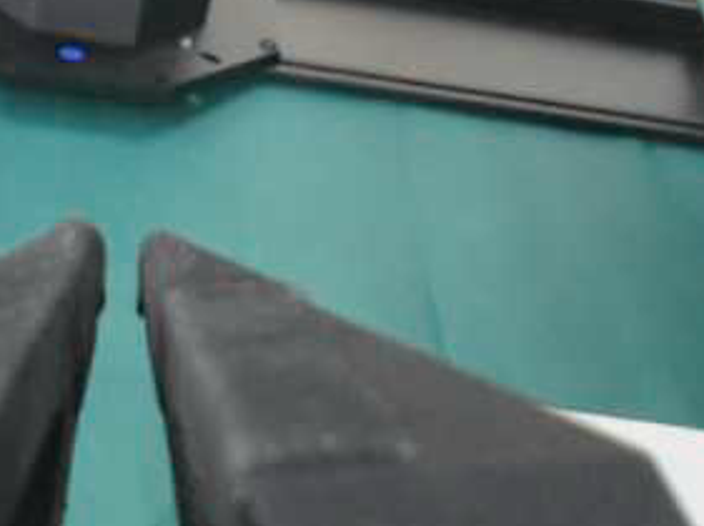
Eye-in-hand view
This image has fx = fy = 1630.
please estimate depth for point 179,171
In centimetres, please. 73.5 cm.
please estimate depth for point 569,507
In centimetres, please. 8.5 cm.
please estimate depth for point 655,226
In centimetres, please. 79.3 cm.
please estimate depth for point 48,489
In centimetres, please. 13.0 cm.
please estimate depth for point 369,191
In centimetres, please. 75.9 cm.
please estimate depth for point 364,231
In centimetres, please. 73.0 cm.
